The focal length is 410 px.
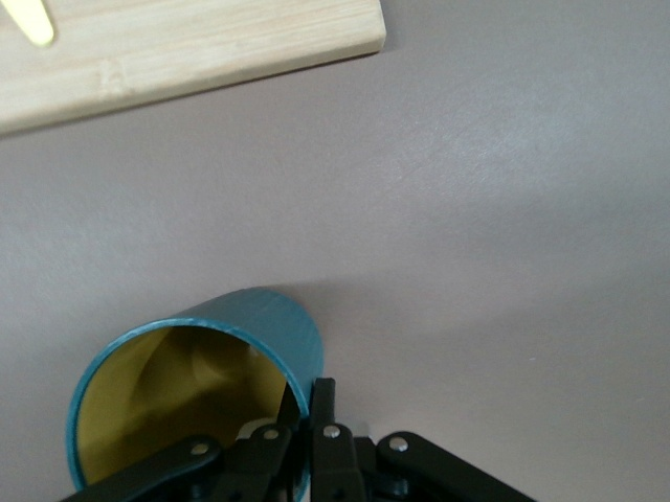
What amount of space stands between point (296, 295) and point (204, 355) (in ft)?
0.190

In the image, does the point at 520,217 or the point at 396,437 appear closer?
the point at 396,437

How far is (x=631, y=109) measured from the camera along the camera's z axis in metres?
0.224

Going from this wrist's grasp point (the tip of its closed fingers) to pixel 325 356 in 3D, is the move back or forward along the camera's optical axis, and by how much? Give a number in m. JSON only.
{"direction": "forward", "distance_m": 0.064}

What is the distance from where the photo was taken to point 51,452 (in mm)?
227

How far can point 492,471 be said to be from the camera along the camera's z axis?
0.760 ft

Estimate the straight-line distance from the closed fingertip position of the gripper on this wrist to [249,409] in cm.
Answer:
6.7

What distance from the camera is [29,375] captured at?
22.5 centimetres

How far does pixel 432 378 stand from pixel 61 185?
0.763ft

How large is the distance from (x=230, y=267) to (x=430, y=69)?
0.155 meters

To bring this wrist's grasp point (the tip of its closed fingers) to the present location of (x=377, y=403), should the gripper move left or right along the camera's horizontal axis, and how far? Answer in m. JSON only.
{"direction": "right", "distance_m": 0.033}

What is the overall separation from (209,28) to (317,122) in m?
0.070

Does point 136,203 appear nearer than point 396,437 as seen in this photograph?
No

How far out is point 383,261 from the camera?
22.6cm

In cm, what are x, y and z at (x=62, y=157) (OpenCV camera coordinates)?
(-15.1, -5.2, 22.0)

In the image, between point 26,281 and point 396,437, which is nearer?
point 396,437

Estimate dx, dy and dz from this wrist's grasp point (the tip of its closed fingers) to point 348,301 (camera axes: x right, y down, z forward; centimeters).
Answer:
(1.7, -3.2, 6.3)

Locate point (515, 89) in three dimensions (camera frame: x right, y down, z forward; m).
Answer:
(0.099, -0.091, 0.223)

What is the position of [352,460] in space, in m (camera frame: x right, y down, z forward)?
(0.004, 0.052, 0.100)

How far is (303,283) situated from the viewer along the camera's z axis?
0.740 ft

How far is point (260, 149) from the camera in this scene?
0.221 m

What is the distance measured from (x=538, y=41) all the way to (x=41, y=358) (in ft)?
1.078

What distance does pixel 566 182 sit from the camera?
22.6 centimetres

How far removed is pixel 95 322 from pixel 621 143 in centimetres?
31.1

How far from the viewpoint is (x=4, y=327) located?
22.4 centimetres
